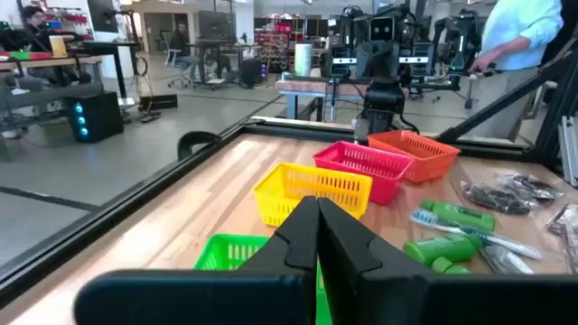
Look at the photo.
the surface at (347, 279) depth value ... 0.2 ft
further back: the surface at (247, 15) or the surface at (22, 172) ... the surface at (247, 15)
distance from the surface at (99, 154) to the surface at (247, 15) ... 9.2 ft
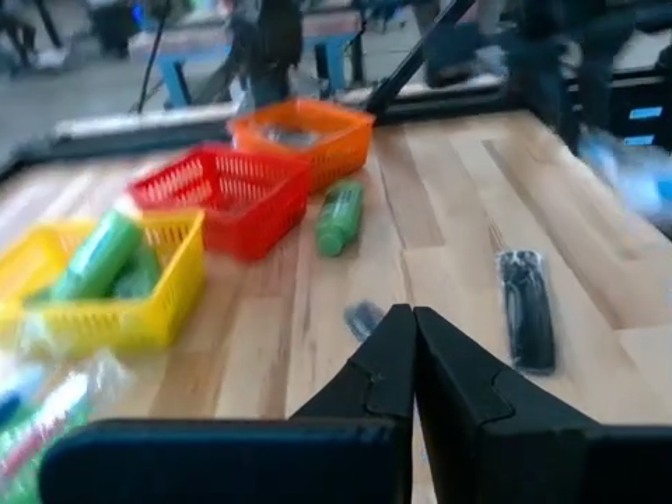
the surface at (185, 223) depth value ... 1.3 ft
further back: the surface at (279, 165) or the surface at (350, 107) ... the surface at (350, 107)
distance from the surface at (300, 373) to the surface at (445, 300) ... 0.4 ft
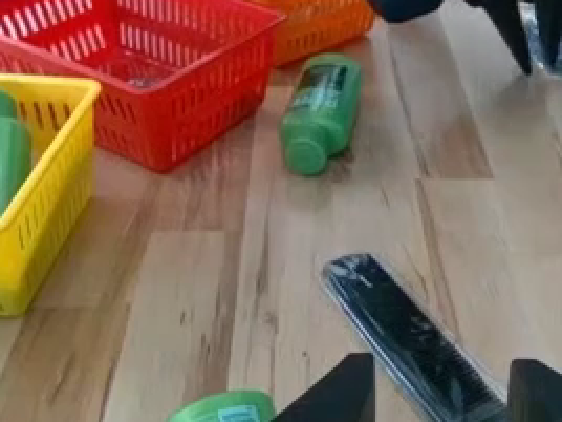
the surface at (204, 378) depth value ... 0.9 ft
further back: the surface at (240, 70) or the surface at (145, 280) ... the surface at (240, 70)
distance from the surface at (55, 40) to the surface at (271, 108) ... 0.5 ft
